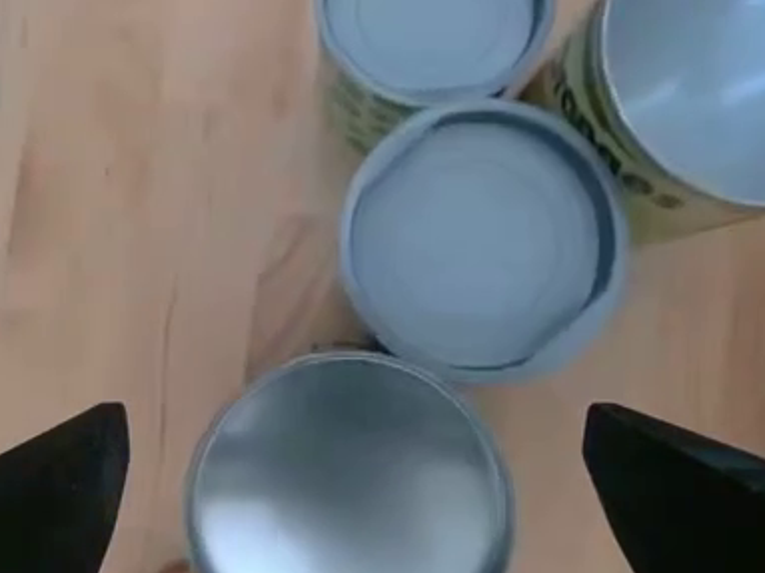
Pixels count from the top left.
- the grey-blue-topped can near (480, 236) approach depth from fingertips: 51 millimeters
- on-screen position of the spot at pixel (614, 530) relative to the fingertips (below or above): Below
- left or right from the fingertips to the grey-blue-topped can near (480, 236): Right
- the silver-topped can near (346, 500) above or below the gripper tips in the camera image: Below
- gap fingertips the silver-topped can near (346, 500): 29 millimeters
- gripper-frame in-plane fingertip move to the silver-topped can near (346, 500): Left: 2 millimeters; down: 25 millimeters
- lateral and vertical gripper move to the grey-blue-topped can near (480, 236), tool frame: Right: 30 millimeters; up: 20 millimeters
